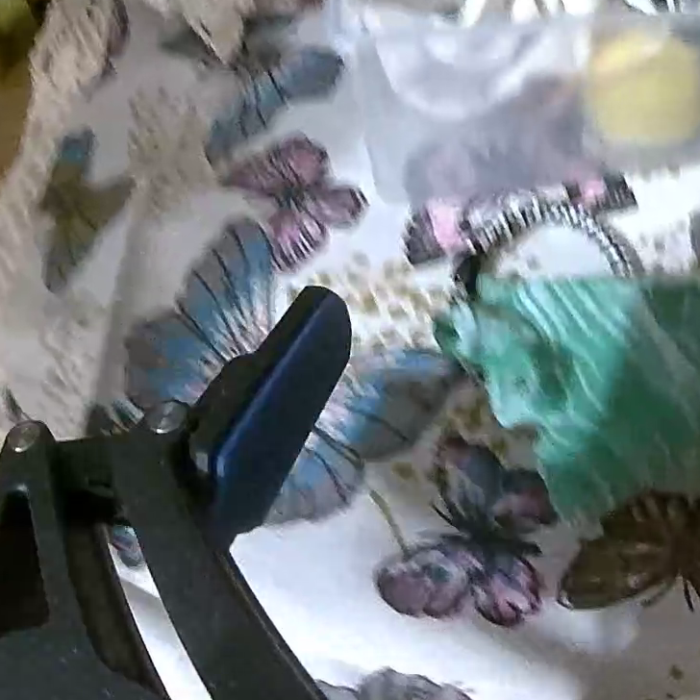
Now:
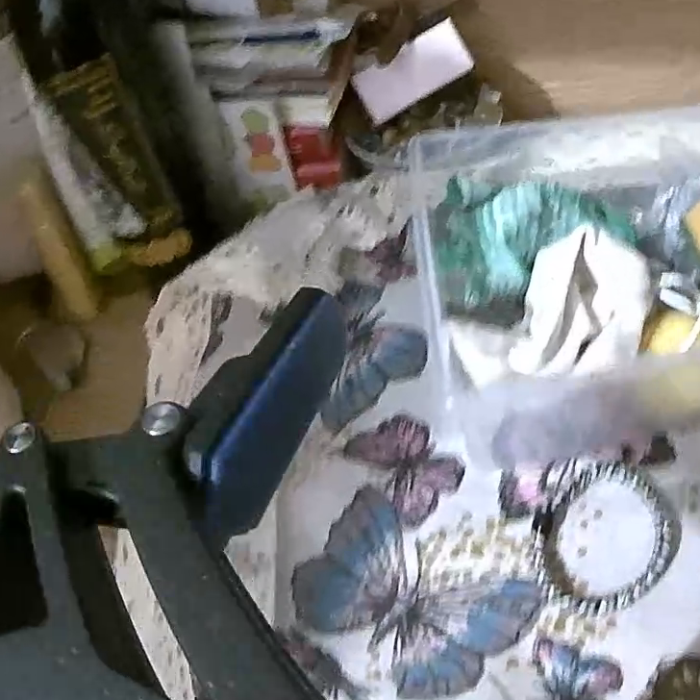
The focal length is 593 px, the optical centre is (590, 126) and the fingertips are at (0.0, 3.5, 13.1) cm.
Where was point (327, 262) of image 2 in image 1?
out of view
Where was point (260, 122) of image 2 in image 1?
out of view
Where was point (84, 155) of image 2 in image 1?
out of view
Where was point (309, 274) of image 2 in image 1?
out of view
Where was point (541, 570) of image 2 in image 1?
[454, 332]
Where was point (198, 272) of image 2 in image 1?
out of view
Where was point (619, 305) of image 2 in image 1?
out of view
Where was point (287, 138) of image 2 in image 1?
out of view
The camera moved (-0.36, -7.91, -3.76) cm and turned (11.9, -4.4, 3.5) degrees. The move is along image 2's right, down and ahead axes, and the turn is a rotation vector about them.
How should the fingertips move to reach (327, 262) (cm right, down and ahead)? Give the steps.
Same point in image 1: out of view, so can't triangulate
Depth by eye ≈ 28.3 cm
Right of the camera ≈ -13.8 cm
Down from the camera ≈ 7.1 cm
Offset = (right, down, depth) - fingertips = (-13.8, 7.1, 28.3) - (0.0, 3.5, 13.1) = (-13.8, 3.6, 15.2) cm
Between the fingers? no
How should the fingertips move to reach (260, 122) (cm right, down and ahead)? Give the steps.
Same point in image 1: out of view, so can't triangulate
Depth by eye ≈ 29.5 cm
Right of the camera ≈ -18.5 cm
Down from the camera ≈ -0.2 cm
Offset = (right, down, depth) - fingertips = (-18.5, -0.2, 29.5) - (0.0, 3.5, 13.1) = (-18.5, -3.7, 16.4) cm
Between the fingers? no
